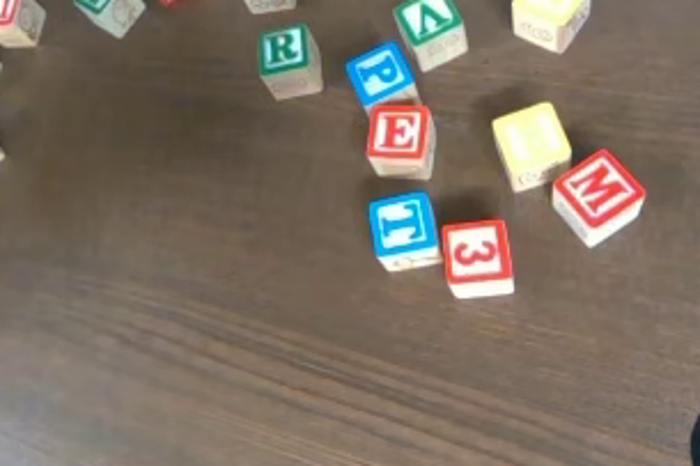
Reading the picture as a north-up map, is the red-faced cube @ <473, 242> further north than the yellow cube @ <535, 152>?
No.
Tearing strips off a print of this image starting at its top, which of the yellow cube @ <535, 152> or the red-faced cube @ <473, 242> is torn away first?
The yellow cube.
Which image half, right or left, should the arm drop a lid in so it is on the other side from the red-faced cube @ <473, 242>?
Left.
